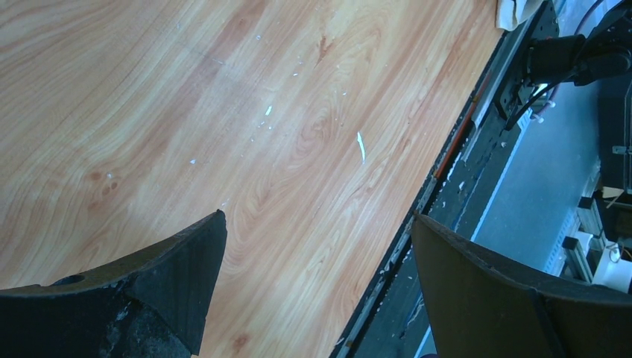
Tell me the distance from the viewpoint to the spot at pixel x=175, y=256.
0.095 m
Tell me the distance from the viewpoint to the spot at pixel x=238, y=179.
0.251 m
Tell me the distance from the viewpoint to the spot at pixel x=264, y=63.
0.247 m
